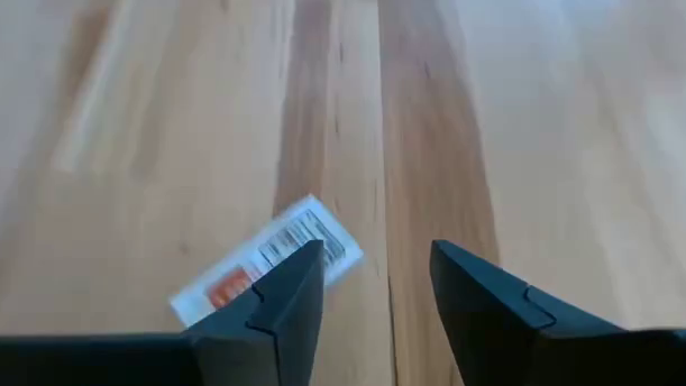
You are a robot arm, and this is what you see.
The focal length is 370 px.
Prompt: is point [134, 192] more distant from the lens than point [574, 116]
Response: no

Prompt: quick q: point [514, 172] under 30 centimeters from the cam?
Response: yes

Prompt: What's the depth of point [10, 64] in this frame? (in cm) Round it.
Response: 16

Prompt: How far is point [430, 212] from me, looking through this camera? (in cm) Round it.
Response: 14

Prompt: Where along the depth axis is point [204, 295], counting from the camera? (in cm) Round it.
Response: 13

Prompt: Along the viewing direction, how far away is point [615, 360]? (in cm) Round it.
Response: 4

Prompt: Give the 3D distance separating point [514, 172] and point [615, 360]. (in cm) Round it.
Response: 12

